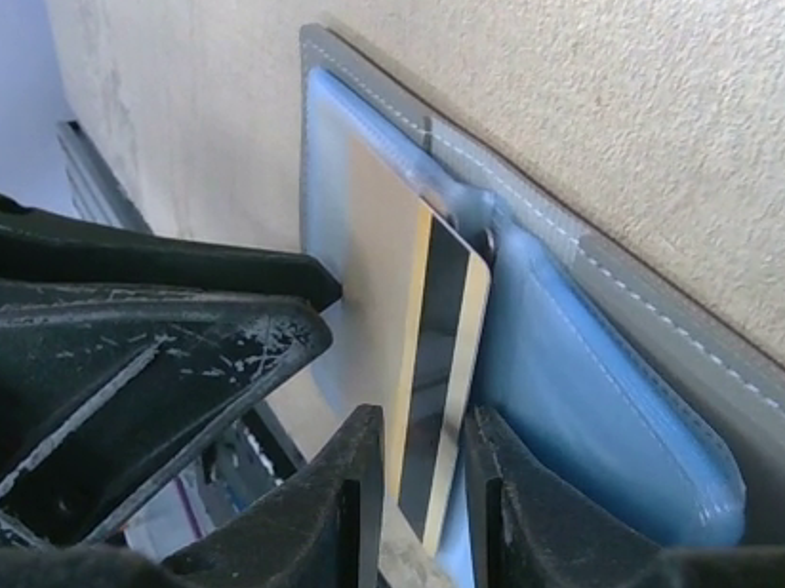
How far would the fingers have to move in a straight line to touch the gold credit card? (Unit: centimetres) 2.7 centimeters
